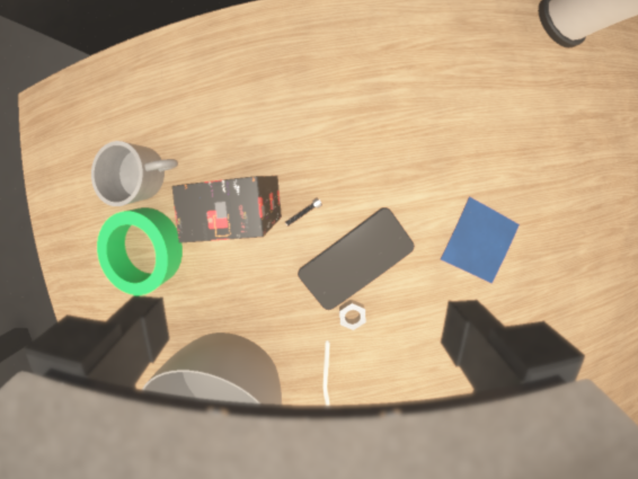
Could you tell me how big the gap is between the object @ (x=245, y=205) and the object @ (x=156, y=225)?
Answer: 0.06 meters
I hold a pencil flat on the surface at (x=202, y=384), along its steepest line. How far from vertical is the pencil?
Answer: 90 degrees
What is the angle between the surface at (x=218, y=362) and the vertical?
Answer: 2 degrees
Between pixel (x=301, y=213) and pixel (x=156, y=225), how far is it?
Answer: 0.18 meters
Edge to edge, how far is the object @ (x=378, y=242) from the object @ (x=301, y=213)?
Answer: 0.05 meters
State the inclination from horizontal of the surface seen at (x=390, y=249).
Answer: 0 degrees
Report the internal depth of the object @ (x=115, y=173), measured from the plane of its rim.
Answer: 0.06 meters
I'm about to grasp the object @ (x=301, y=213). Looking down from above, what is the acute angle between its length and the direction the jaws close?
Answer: 36 degrees
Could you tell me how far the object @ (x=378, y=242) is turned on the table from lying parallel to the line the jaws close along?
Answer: 38 degrees
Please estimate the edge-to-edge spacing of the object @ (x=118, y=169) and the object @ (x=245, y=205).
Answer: 0.05 meters
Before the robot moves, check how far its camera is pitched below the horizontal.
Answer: 79 degrees
